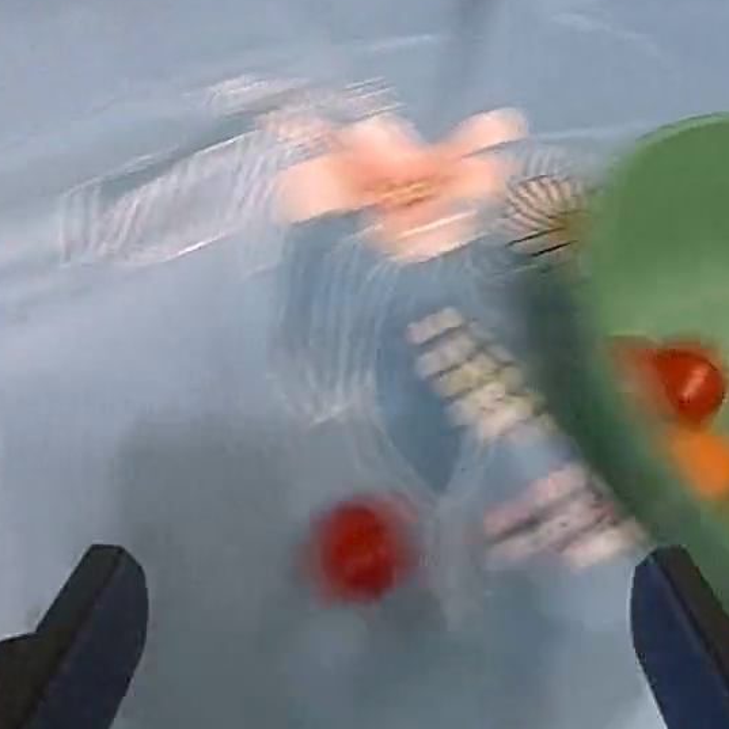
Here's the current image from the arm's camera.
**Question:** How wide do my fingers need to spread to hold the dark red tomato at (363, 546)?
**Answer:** approximately 0.026 m

